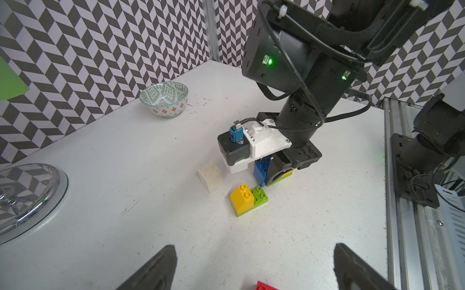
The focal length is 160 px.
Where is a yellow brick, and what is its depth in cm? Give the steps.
Location: (241, 196)
Edges: (235, 189), (247, 209)
Span in pixels = √((247 − 235)² + (209 − 189)²) = 23 px
Real span ≈ 3.7 cm
Distance from the camera = focal length × real span / span in pixels = 160 × 3.7 / 23 = 25.7 cm
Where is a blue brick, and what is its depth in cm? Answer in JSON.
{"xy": [260, 170], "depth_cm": 29.4}
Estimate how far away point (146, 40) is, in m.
0.48
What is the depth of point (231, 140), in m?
0.20
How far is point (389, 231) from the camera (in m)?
0.28
